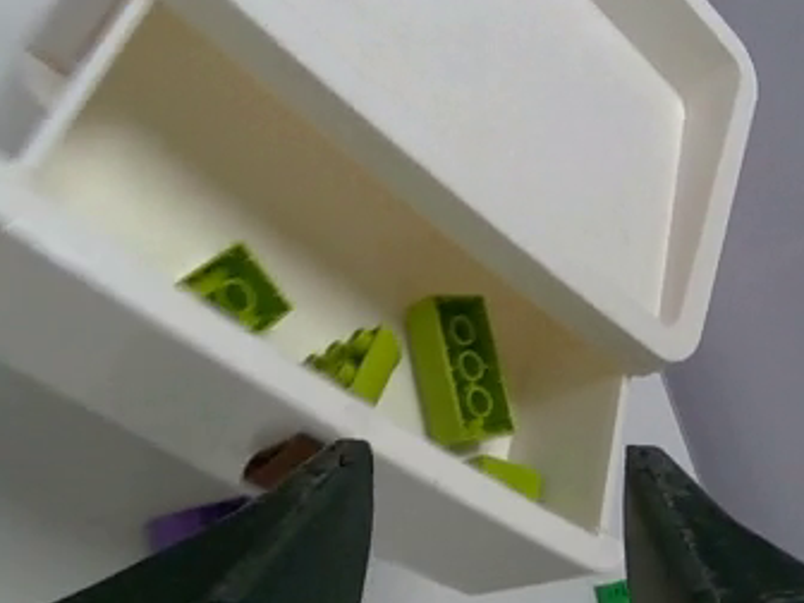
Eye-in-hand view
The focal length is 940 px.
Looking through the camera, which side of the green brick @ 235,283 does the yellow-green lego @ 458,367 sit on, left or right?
right
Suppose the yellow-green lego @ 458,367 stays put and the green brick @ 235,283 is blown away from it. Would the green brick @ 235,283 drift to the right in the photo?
no
